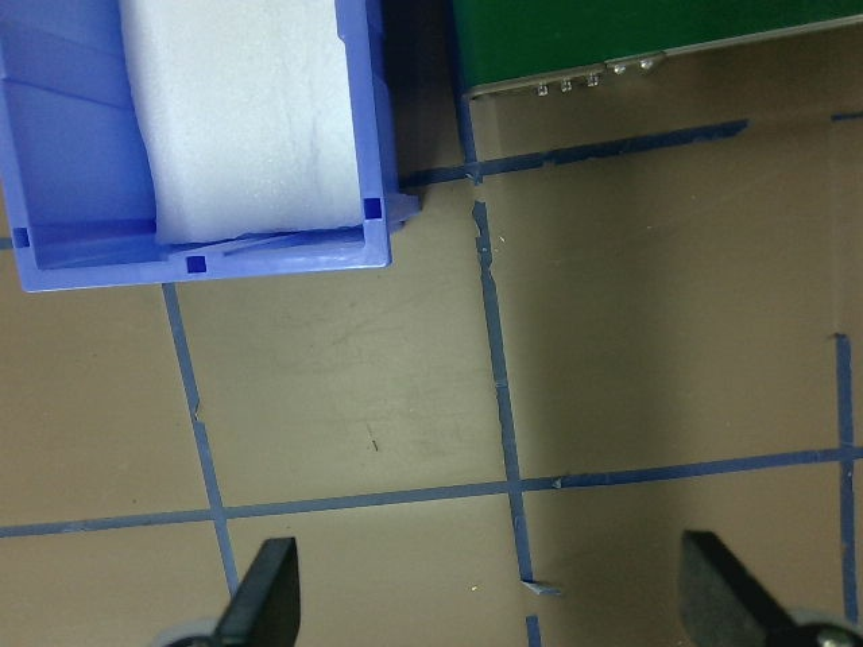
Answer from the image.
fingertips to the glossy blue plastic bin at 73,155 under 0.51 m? yes
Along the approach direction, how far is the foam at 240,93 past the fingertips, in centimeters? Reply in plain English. Ignoring sideways offset, the foam at 240,93 is ahead of the fingertips along the gripper's pointing direction by 26.0 cm.
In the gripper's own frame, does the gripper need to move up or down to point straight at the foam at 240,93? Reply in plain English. In gripper coordinates, pointing straight at the foam at 240,93 requires the gripper to move up.
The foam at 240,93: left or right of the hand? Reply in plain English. Horizontally, the foam at 240,93 is offset from the gripper to the left.
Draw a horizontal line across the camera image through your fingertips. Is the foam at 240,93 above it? Yes.
